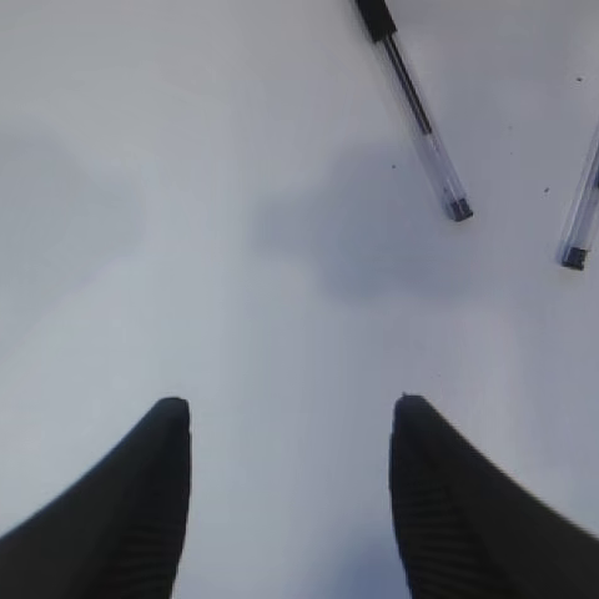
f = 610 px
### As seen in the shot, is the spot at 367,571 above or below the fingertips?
Below.

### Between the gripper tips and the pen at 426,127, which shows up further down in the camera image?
The gripper tips.

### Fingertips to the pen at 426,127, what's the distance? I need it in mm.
182 mm.

